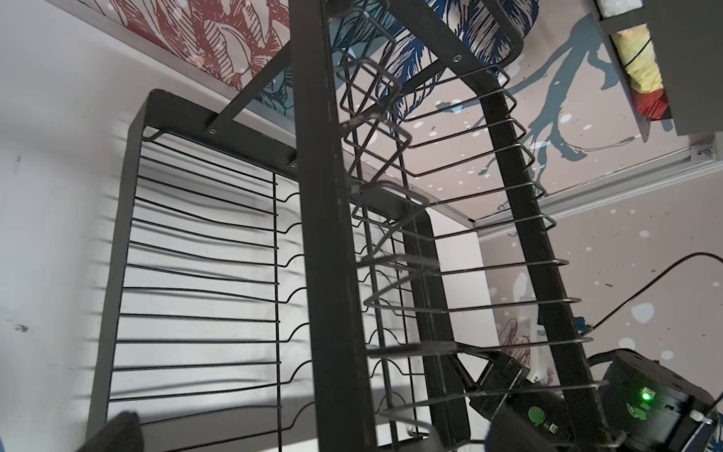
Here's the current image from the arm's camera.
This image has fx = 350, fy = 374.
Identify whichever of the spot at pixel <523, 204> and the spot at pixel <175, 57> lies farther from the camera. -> the spot at pixel <175, 57>
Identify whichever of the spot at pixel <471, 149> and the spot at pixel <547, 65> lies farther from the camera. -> the spot at pixel <471, 149>
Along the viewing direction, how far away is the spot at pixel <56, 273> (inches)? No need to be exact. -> roughly 9 inches
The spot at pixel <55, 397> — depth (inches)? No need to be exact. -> roughly 8 inches
